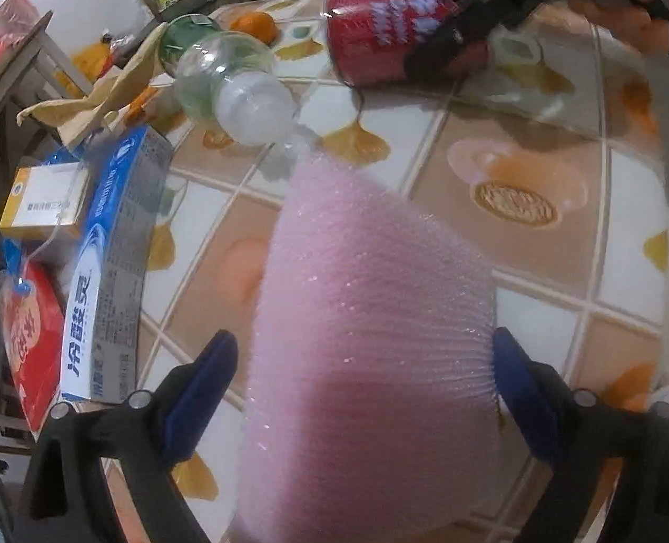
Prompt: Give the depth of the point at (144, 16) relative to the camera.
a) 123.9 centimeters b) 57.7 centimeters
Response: a) 123.9 centimeters

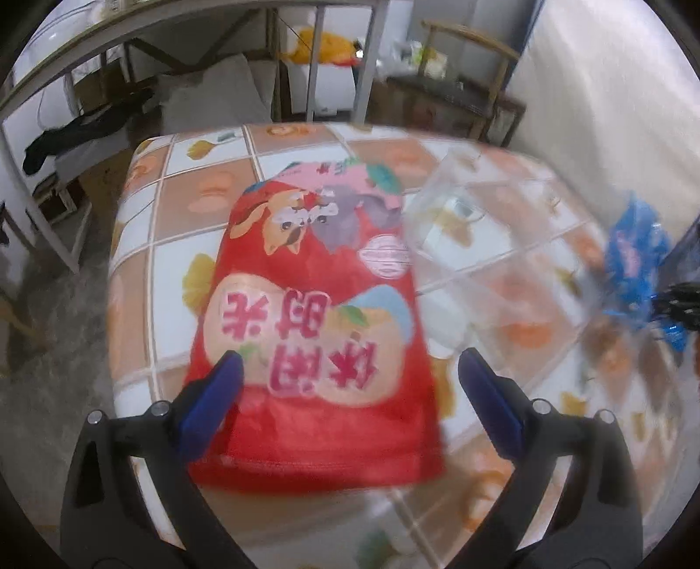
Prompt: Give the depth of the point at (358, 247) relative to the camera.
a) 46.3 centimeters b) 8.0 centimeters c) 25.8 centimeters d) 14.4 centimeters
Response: d) 14.4 centimeters

